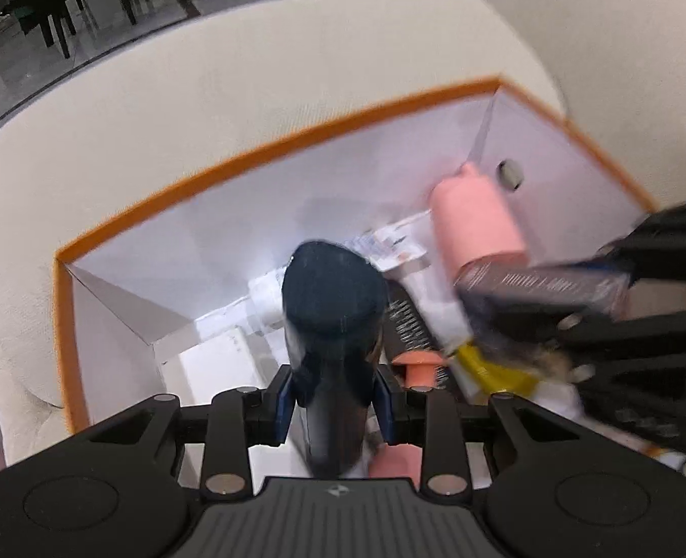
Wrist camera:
Prompt: Can you tell how far the white flat block at column 216, row 366 is from the camera? Answer in centimetres. Roughly is fine.
Response: ~20 centimeters

Prompt: Can you tell how far the orange-rimmed white box at column 255, row 153 is from the camera? Answer in centimetres. Roughly is fine.
Response: ~18 centimeters

Prompt: Can you tell how far pixel column 133, row 83 is from the camera? Answer in centimetres. Roughly is fine.
Response: ~25 centimeters

Prompt: Can you tell how far pixel column 609, row 325 is from the camera? Answer in centimetres. Roughly is fine.
Response: ~10 centimeters

Prompt: Can you tell how far pixel column 469, row 83 is from the camera? Answer in centimetres. Roughly is fine.
Response: ~21 centimeters

Prompt: Can you tell how far pixel column 235, row 367 is from the camera? Answer in centimetres. Roughly is fine.
Response: ~20 centimeters

Prompt: For this image, determine the depth of pixel column 610, row 168. Answer in centimetres. Roughly is fine.
Response: ~18 centimeters

Prompt: Find the real distance, not the image one, between the orange-rimmed white box at column 255, row 153 and pixel column 235, row 367. Answer in centimetres. Roughly is fine.
Response: ~11 centimeters

